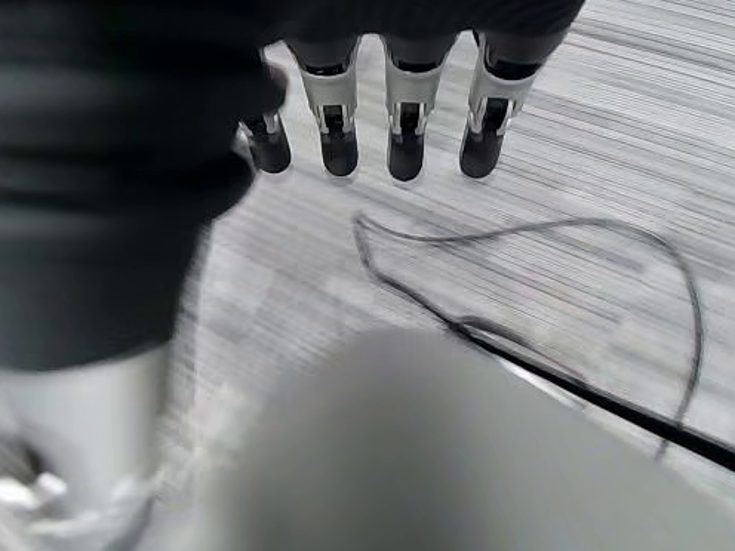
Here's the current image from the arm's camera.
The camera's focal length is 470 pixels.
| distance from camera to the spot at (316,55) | 5.0 in |
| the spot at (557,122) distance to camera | 24.1 in |
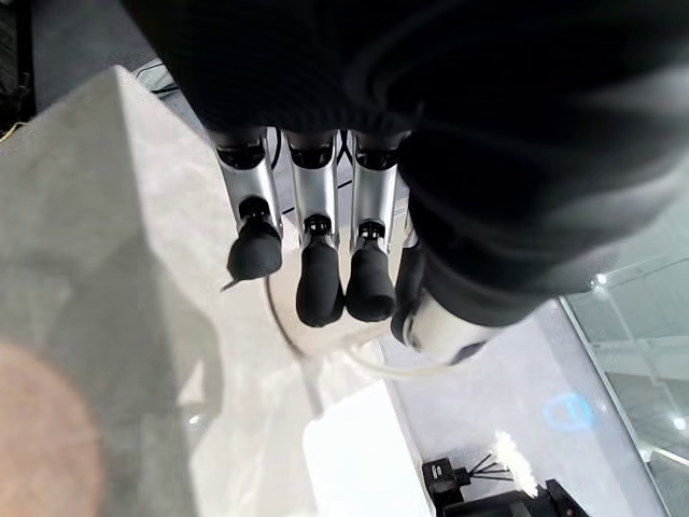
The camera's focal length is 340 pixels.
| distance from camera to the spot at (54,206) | 5.8 in |
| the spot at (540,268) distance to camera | 2.4 in |
